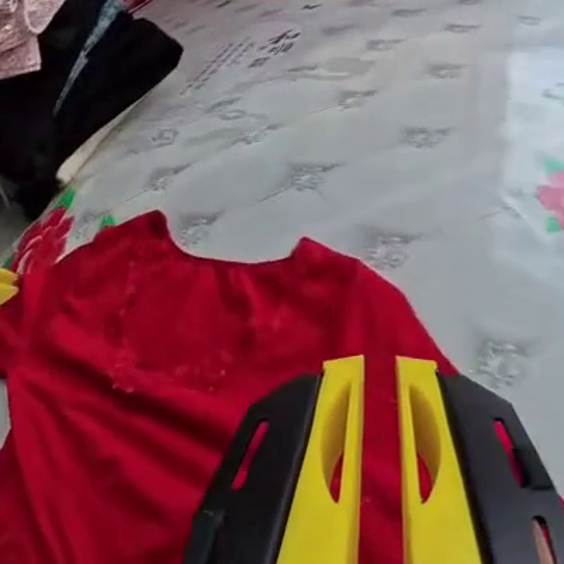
Measured in 3D, the distance from the point at x=345, y=297 to the point at x=557, y=241 is 0.243 metres.
Of the point at x=557, y=241 and the point at x=31, y=446, the camera is closer to the point at x=557, y=241.
The z-distance from the camera to the point at x=552, y=252 is 0.356 metres.
Measured from the camera, the farther of the point at x=345, y=297 and the point at x=533, y=44 is the point at x=533, y=44.
Of the point at x=141, y=66 and the point at x=362, y=297, the shallower in depth is the point at x=362, y=297.
